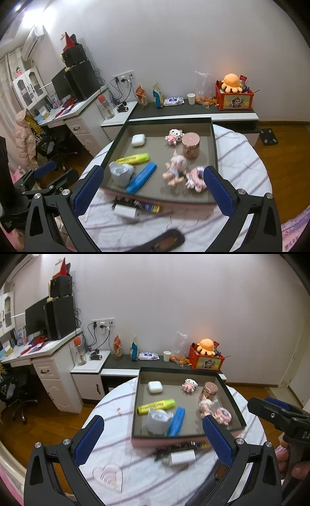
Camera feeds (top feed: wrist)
Which is nearest the camera out of the yellow highlighter at <134, 159> and the dark strip at <138, 204>? Reply in plain English. Answer: The dark strip, it seems.
If you stretched a string from the pig doll at <175, 167> straight to the yellow highlighter at <134, 159>, how long would it be? Reply in plain English. Answer: roughly 12.8 cm
Quick one: depth of the blurred white block at <126, 211>? Reply in plain English. Answer: That's 20.4 cm.
